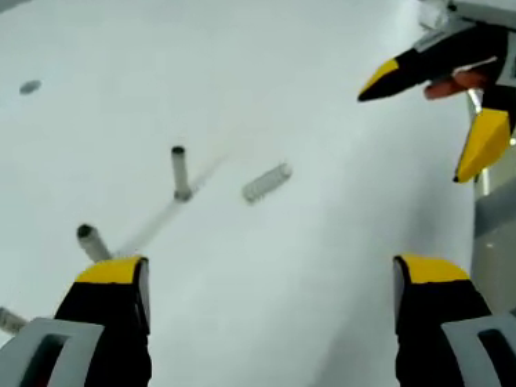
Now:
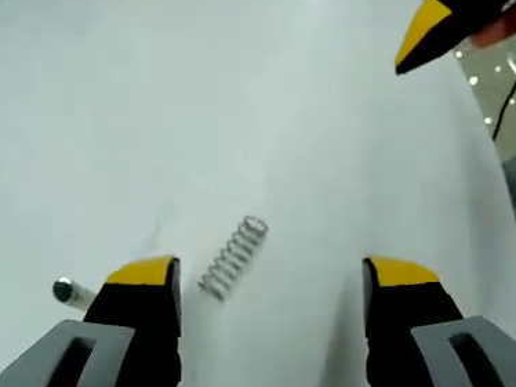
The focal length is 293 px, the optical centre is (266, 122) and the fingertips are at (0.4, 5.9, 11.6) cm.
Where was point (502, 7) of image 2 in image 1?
[452, 73]
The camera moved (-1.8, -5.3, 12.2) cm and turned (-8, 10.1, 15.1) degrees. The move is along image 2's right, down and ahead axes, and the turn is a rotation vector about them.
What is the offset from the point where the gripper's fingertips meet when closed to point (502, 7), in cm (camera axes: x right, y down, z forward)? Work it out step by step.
In image 1: (452, 73)
Lens distortion: too large to triangulate
Depth ≈ 13.0 cm
Right of the camera ≈ 15.0 cm
Down from the camera ≈ -7.3 cm
Offset = (right, down, depth) - fingertips = (15.0, -7.3, 13.0) - (0.4, 5.9, 11.6) = (14.6, -13.2, 1.4) cm
Would closing now pinch that exact spot? no
